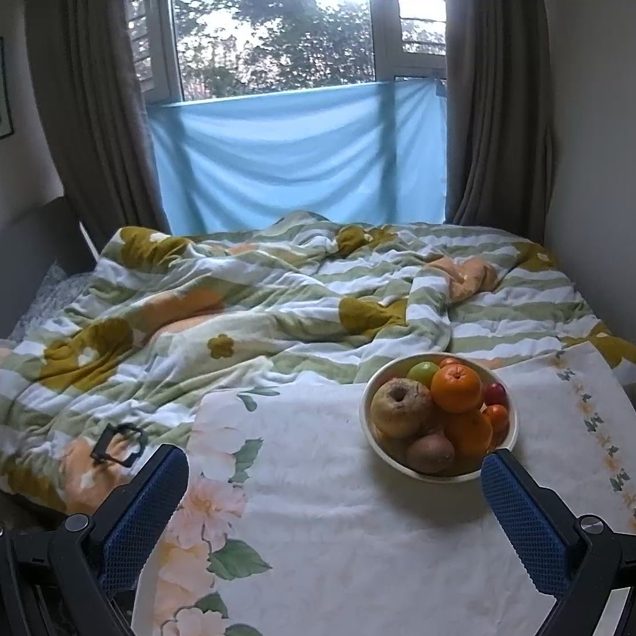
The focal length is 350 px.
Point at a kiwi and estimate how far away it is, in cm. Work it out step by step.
Location: (429, 452)
Endpoints: (410, 468), (450, 442)
Size in the image = √((450 − 410)² + (468 − 442)²) = 48 px
Actual size ≈ 5.0 cm
Depth = focal length × actual size / size in the image = 350 × 5.0 / 48 = 36.5 cm
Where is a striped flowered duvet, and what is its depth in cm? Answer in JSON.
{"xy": [235, 319], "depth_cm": 86.0}
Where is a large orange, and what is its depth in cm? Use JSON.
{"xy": [456, 387], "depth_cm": 36.0}
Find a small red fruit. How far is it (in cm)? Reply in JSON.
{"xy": [496, 392], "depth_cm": 41.2}
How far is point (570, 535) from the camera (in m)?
0.061
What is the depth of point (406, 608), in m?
0.267
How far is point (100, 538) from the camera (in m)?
0.061
